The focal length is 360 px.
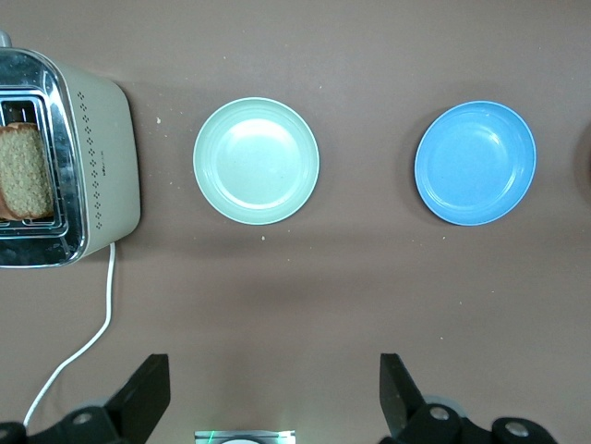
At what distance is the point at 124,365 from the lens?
66.2 cm

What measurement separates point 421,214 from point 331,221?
0.15m

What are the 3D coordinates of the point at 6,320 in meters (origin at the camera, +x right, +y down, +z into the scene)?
(-0.525, 0.169, 0.638)

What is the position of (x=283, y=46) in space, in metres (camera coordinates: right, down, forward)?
(-0.023, -0.277, 0.550)

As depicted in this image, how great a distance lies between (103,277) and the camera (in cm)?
62.3

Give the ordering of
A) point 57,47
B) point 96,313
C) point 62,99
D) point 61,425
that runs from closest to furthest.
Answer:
point 61,425
point 62,99
point 57,47
point 96,313

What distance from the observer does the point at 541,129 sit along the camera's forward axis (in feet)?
1.90

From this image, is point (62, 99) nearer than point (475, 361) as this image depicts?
Yes

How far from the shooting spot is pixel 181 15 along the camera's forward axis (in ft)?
1.76

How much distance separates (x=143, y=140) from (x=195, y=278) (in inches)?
9.73

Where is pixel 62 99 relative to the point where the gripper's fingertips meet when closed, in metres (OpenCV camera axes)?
(-0.252, -0.202, 0.229)

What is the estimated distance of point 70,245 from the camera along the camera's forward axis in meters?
0.43

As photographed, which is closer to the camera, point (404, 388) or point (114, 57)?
point (404, 388)

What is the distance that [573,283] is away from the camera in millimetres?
642

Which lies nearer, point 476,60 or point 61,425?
point 61,425

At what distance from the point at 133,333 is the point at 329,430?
42.0 cm

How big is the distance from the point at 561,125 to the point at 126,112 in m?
0.69

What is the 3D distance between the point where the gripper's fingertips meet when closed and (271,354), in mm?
530

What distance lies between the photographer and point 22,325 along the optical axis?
640 mm

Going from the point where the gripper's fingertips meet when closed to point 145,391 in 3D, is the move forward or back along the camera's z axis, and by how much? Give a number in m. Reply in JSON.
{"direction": "back", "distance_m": 0.037}

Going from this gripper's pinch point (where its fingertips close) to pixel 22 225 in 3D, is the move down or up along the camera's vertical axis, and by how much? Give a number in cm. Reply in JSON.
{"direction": "up", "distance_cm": 6.3}

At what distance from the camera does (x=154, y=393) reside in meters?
0.14

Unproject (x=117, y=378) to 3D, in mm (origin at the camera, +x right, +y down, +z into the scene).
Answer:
(-340, 287, 668)

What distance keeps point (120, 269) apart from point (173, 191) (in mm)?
169

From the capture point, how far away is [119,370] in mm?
664

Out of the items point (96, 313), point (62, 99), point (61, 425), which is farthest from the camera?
point (96, 313)

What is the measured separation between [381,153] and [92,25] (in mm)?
488
